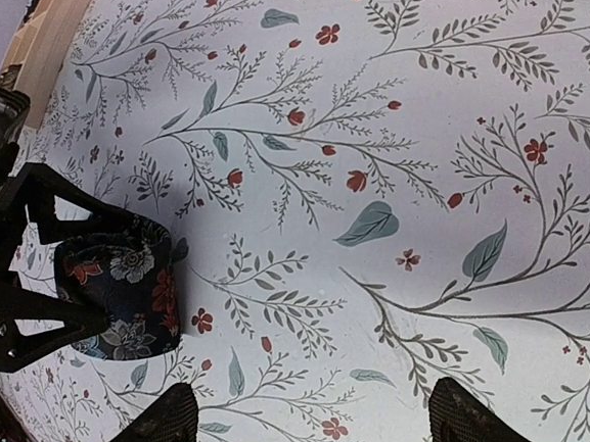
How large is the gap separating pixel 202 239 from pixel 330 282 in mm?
90

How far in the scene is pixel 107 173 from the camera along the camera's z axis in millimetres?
275

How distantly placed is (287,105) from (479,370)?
183 millimetres

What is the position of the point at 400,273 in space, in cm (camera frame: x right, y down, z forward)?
(5.2, 2.6, 16.7)

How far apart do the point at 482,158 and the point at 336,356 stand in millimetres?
127

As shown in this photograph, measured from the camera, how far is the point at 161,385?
0.733 ft

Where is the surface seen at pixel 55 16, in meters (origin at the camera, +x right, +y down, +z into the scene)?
(-0.322, -0.270, 0.334)

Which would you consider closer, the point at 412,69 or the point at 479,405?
the point at 479,405

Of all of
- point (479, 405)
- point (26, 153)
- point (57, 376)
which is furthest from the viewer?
point (26, 153)

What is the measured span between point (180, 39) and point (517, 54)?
10.04 inches

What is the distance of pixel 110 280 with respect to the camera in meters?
0.174

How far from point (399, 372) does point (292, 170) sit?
0.408ft

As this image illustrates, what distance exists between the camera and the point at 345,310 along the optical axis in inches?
6.94

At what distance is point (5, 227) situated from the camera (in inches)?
6.52

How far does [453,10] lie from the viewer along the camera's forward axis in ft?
0.550

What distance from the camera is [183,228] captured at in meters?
0.228

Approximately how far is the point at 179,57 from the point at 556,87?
10.62 inches

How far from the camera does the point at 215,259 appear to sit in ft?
0.702

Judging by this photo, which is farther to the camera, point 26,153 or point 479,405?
point 26,153

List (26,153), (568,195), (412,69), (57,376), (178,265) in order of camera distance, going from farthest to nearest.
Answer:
(26,153), (57,376), (178,265), (412,69), (568,195)

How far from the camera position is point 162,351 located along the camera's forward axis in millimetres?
200

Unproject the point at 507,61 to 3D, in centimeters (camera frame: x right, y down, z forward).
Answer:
(11.6, -8.8, 15.2)

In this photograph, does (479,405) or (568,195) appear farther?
(568,195)
